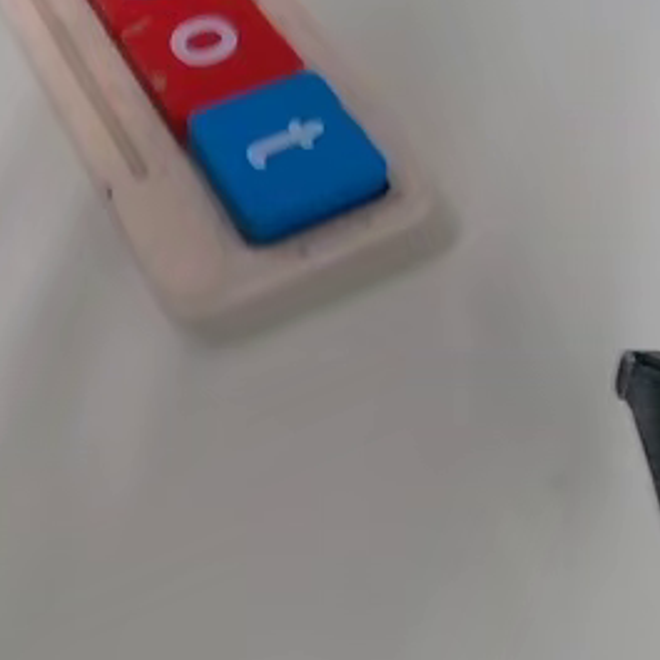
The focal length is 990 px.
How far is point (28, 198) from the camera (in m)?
0.216
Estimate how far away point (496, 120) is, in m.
0.213
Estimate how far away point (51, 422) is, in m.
0.192
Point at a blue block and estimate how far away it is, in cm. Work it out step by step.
Position in the image: (287, 160)
Endpoints: (214, 190), (352, 121)
Apparent span = sqrt((352 - 214)^2 + (190 - 121)^2) = 154 px
True span: about 3.2 cm
Distance from the camera = focal length * true span / apparent span = 990 * 3.2 / 154 = 20.6 cm
